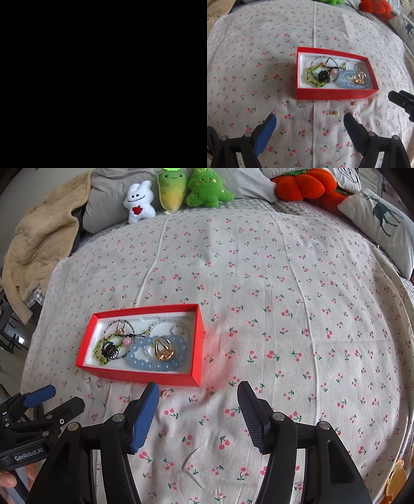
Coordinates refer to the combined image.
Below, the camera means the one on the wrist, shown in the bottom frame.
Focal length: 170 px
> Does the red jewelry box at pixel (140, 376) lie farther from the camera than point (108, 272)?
Nope
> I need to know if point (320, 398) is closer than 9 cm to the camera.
Nope
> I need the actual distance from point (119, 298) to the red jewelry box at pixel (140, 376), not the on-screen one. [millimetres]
202 mm
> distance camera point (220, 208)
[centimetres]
44.1 cm
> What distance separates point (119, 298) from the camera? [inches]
12.0 in
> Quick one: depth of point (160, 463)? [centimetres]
15.8 cm
